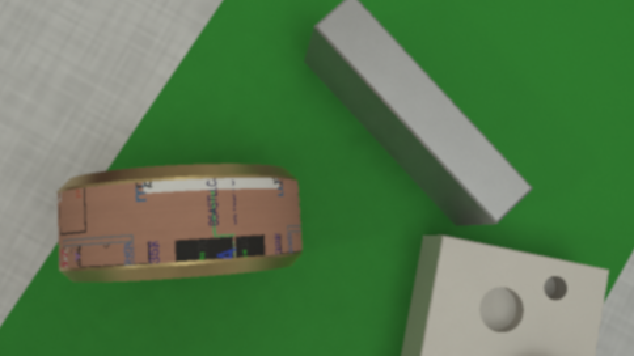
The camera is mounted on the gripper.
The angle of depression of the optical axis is 83 deg.
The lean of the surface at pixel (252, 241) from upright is 55 deg.
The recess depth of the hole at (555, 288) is 0.4 inches.
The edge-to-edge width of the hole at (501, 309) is 0.7 inches.
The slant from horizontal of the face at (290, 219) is 66 deg.
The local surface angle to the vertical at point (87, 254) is 51 deg.
